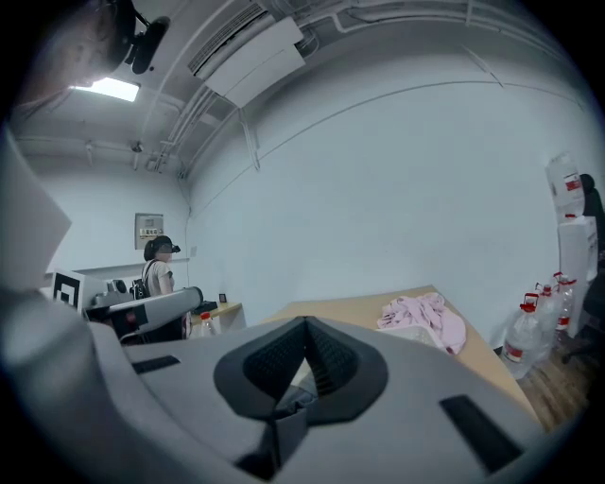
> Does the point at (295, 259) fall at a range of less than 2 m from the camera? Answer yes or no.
Yes.
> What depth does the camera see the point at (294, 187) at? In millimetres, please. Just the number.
1128
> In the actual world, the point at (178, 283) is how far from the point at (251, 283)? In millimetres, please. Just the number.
1585
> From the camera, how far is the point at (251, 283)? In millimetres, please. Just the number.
1419
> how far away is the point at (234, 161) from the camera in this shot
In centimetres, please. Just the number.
149.9
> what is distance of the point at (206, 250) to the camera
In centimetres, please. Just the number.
186.3
